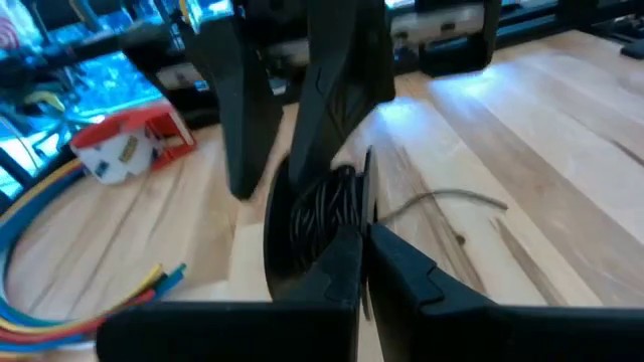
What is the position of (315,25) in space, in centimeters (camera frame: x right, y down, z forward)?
(-0.4, -6.4, 13.0)

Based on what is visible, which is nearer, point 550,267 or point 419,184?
point 550,267

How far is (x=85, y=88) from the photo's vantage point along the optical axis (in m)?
2.857

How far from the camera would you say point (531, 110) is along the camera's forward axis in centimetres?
31.7

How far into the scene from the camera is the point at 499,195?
244 mm

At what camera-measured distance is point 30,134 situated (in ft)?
8.698

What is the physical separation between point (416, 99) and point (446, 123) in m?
0.067

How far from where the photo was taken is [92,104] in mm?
2927

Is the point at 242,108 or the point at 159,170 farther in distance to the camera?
the point at 159,170

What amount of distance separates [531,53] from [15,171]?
3.114 metres

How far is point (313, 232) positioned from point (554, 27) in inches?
19.53

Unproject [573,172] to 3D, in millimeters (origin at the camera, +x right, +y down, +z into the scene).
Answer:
(189, -9, 245)

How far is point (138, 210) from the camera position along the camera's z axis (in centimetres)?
34.3

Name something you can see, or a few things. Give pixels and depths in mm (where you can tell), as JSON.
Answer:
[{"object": "loose strand", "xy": [454, 192]}, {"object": "small coil", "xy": [317, 217], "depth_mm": 118}]

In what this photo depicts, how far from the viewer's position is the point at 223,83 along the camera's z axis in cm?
14.2

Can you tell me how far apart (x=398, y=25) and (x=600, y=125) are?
24.3 cm

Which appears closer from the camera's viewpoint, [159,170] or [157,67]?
[157,67]

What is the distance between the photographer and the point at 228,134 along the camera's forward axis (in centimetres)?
13.3
